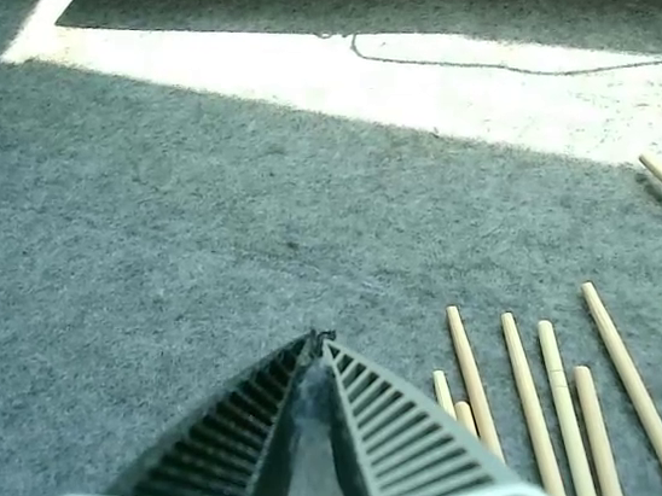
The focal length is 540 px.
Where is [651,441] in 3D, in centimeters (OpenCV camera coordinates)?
(10.3, 6.2, 17.1)

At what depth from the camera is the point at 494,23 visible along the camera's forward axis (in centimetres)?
32.8

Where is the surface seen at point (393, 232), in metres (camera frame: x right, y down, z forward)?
(0.028, -0.007, 0.240)

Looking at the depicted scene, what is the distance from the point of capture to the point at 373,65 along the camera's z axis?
1.043ft

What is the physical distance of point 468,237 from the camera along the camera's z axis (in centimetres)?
23.3

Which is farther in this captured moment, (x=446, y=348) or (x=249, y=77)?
(x=249, y=77)

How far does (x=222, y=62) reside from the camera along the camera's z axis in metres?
0.342

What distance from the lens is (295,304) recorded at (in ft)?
0.738

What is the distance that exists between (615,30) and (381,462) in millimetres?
311

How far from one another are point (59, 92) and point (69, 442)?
9.11 inches

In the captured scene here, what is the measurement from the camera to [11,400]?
0.217m

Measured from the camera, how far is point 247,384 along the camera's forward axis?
11.2 cm

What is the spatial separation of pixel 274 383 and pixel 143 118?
24.6cm

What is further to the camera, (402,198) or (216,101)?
(216,101)

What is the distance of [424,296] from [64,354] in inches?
5.87

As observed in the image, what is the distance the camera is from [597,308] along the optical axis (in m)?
0.198

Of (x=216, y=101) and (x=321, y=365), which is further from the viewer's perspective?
(x=216, y=101)

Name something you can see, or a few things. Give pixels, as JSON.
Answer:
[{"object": "thin cable", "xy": [443, 64]}]
